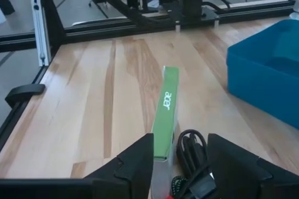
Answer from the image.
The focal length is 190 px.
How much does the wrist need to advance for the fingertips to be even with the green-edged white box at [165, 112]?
approximately 4.5 cm
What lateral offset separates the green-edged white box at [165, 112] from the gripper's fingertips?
0.9 cm left
